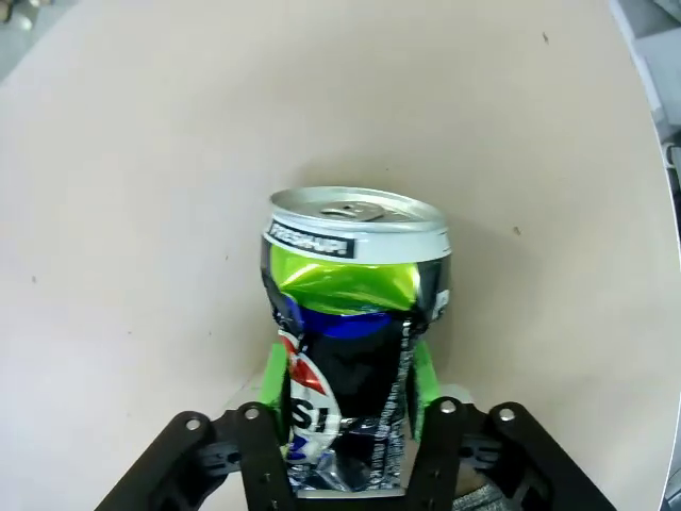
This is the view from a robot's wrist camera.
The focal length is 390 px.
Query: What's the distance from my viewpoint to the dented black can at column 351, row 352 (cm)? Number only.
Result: 10.6
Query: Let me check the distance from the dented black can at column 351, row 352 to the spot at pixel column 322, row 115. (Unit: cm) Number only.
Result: 8.3
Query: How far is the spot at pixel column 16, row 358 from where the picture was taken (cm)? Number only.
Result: 16.5
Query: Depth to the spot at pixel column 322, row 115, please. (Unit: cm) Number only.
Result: 13.3
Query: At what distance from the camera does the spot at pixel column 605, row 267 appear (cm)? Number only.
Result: 14.9
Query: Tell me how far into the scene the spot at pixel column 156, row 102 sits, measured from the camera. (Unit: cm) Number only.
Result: 13.0
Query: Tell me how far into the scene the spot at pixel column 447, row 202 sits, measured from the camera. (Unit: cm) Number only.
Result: 14.1
